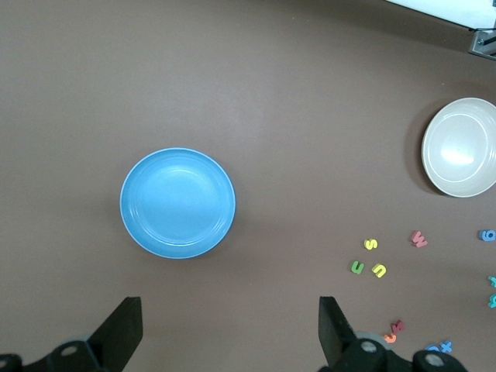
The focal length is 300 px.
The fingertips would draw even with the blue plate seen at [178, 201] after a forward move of 38cm.
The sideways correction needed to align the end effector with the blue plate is 12cm to the left.
